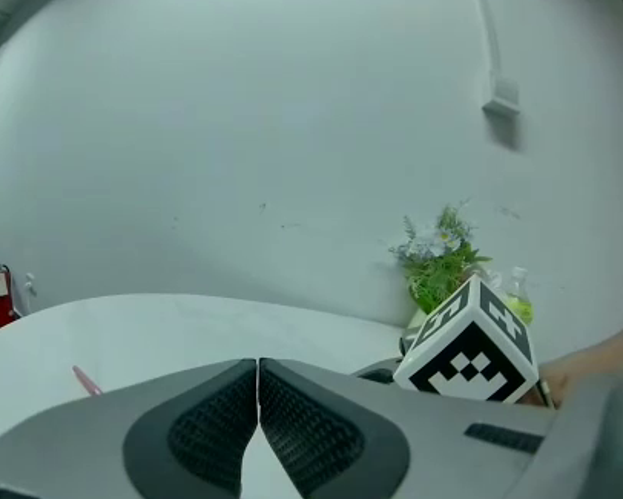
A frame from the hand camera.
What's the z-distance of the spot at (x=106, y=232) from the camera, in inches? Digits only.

23.0

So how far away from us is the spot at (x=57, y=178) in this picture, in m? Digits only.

0.570

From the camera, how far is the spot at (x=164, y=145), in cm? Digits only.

53.1

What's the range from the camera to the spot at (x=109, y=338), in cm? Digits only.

25.3

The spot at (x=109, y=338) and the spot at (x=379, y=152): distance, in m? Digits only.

0.627

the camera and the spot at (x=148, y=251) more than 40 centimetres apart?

yes

